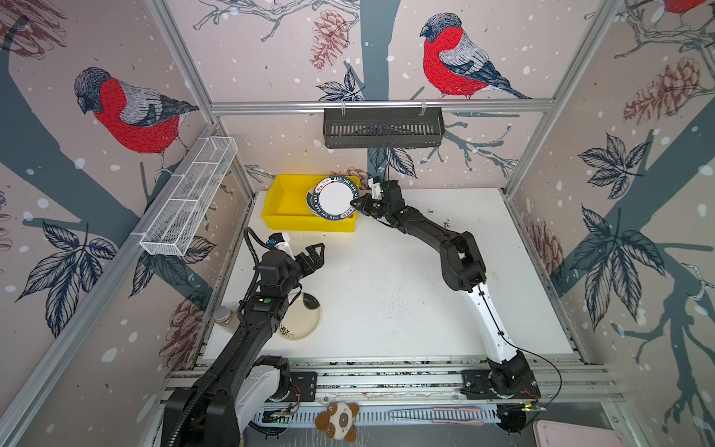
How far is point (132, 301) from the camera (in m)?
0.659
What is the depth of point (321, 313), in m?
0.874
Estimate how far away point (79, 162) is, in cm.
54.9
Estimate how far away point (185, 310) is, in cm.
84.1
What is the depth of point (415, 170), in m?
1.230
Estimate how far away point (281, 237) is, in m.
0.758
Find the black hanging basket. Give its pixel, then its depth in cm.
(343, 127), 97.2 cm
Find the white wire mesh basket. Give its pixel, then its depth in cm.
(171, 231), 71.7 cm
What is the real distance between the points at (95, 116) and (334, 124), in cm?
62.5
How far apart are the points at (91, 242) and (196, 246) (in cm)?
34.5
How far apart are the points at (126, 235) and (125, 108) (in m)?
0.308
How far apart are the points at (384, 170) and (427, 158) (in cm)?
19.5
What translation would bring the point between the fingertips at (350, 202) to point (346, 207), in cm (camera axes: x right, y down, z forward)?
-1.6, 1.7, 0.3
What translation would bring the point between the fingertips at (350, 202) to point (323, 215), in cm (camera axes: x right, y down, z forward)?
-10.4, 4.7, -0.9
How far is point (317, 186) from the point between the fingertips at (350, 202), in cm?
14.7
